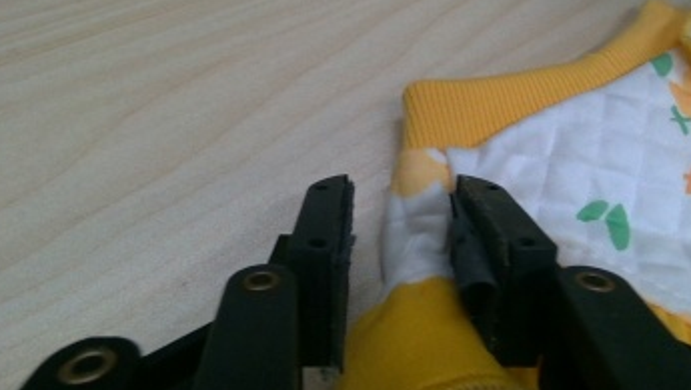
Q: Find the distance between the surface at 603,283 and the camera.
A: That's 6.5 centimetres.
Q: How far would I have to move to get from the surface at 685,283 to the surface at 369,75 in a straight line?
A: Best guess: 9.8 centimetres.
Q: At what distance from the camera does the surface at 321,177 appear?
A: Approximately 12.2 centimetres.
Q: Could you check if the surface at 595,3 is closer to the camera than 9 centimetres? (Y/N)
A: N
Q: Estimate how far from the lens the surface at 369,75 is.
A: That's 13.7 centimetres.
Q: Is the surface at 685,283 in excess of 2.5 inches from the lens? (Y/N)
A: Y
